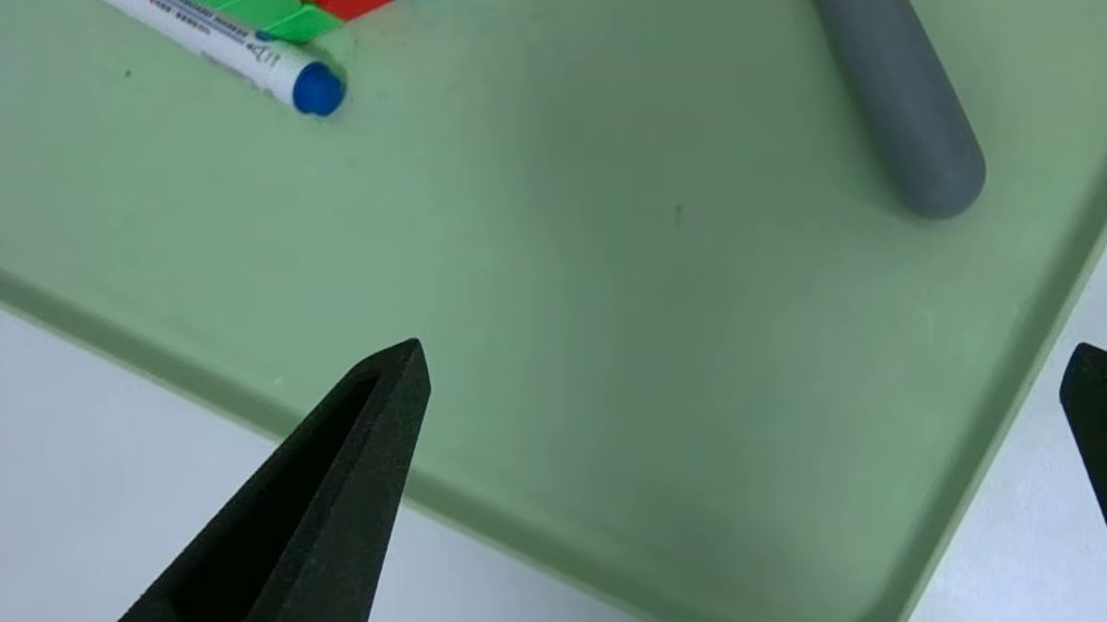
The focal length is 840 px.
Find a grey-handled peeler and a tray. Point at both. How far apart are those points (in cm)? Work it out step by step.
Grey-handled peeler: pixel (928, 147), depth ~ 21.3 cm
Tray: pixel (586, 201), depth ~ 24.8 cm
Difference across the image ~ 9.1 cm
Depth difference = 24.8 - 21.3 = 3.5 cm
Straight-line distance = sqrt(difference across the image**2 + depth difference**2) = sqrt(9.1**2 + 3.5**2) = 9.7 cm
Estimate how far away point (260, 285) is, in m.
0.269
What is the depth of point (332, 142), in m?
0.257
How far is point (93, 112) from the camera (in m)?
0.268
